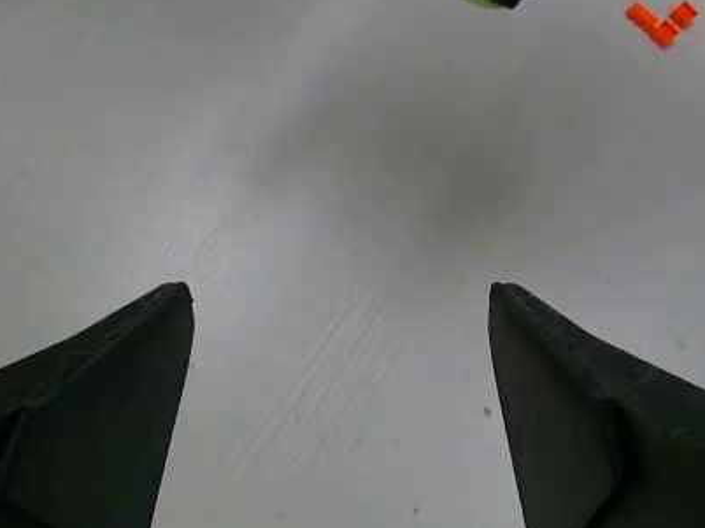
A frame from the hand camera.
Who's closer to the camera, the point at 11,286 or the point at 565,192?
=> the point at 11,286
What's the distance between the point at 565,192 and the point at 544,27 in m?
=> 0.134 m
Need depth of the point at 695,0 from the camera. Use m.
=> 0.541 m
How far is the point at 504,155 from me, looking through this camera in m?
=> 0.462 m
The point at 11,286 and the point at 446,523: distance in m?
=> 0.272 m
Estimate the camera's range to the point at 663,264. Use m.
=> 0.460 m
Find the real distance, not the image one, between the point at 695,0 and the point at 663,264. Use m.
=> 0.240 m
